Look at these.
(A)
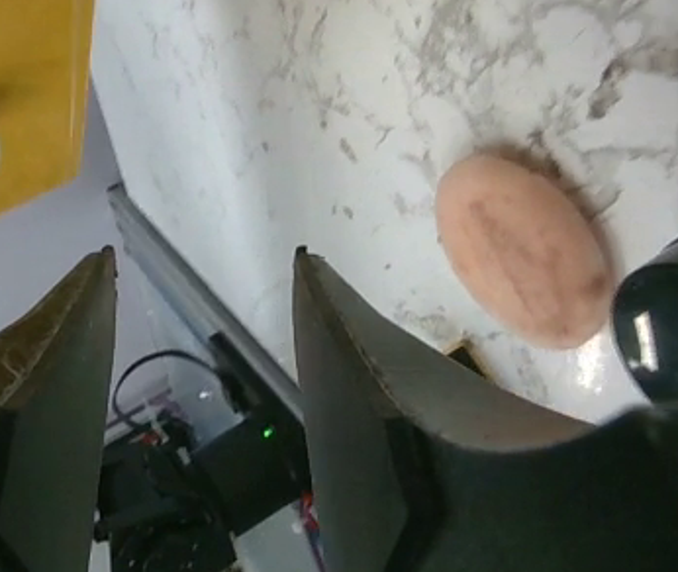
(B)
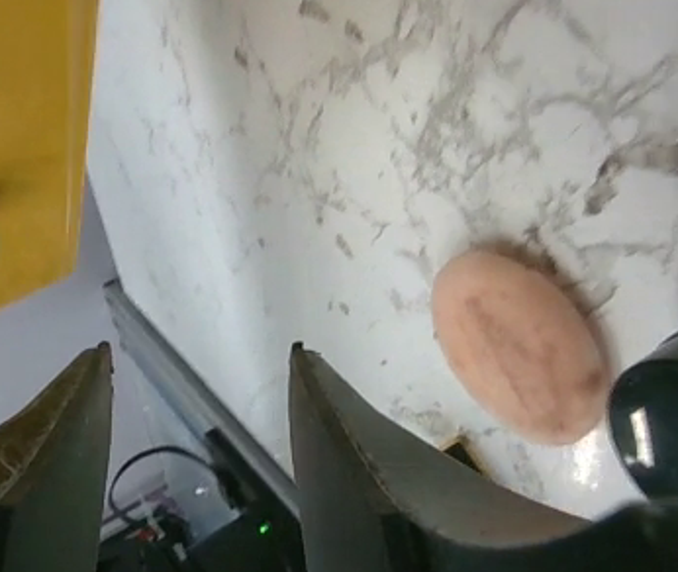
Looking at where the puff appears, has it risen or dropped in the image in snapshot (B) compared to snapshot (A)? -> Dropped.
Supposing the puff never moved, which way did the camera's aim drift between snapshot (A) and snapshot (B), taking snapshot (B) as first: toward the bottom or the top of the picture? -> The bottom.
